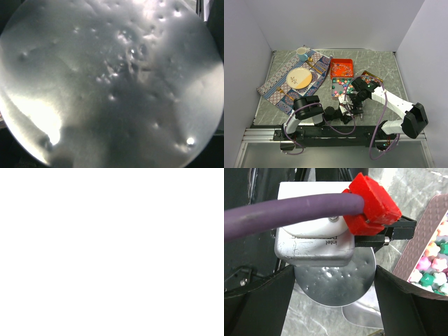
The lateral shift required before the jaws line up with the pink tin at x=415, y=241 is 13 cm right.
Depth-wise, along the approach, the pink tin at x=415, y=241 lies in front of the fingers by 7 cm.
